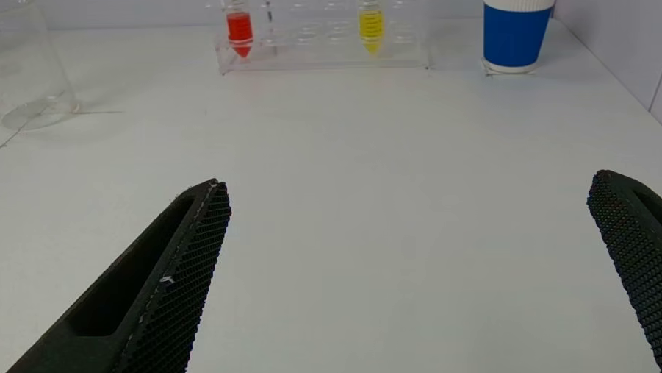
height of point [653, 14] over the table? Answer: Its height is 7.5 cm.
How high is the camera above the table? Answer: The camera is at 21.6 cm.
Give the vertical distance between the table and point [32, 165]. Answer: It's 0.0 cm up.
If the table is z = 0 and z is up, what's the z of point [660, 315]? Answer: Its height is 14.1 cm.
